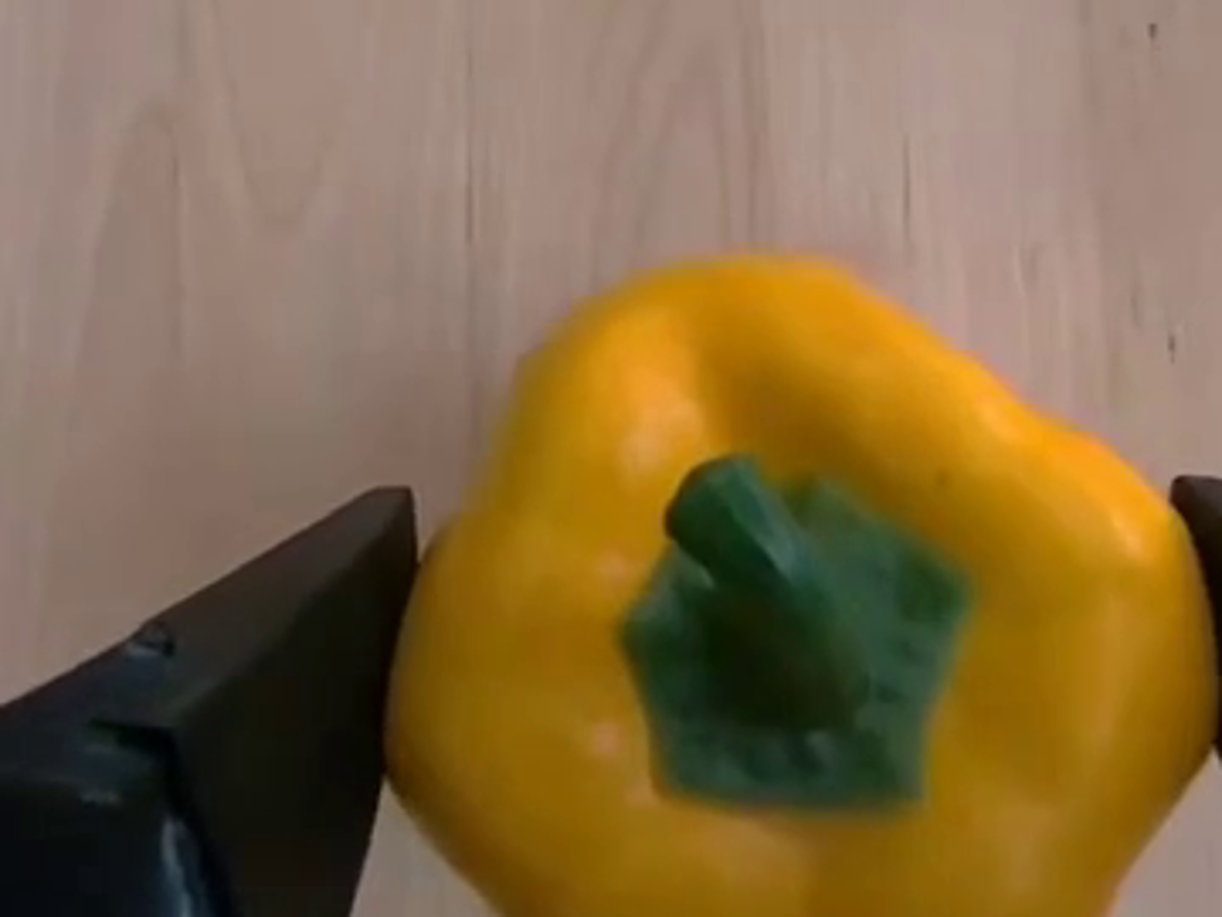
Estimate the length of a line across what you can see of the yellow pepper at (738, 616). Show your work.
Physical size: about 6.2 cm
Opposite edges: (409, 616), (1206, 616)
Size in pixels = 1206 - 409 = 797 px
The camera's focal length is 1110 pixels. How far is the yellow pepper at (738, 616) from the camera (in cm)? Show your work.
Depth = focal length * physical size / size in pixels = 1110 * 6.2 / 797 = 8.6 cm
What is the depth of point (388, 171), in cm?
16.0
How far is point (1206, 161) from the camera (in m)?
0.15
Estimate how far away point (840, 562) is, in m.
0.09
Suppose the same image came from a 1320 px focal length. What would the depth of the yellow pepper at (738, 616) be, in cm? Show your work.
Depth = focal length * physical size / size in pixels = 1320 * 6.2 / 797 = 10.3 cm
